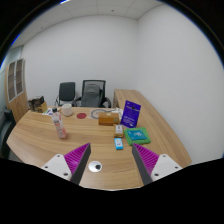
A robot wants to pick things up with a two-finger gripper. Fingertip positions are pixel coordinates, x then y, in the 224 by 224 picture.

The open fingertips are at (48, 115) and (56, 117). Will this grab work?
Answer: No

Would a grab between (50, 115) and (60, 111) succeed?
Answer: Yes

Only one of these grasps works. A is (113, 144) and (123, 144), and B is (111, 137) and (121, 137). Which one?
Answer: A

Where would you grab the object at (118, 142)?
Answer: [[113, 144], [123, 144]]

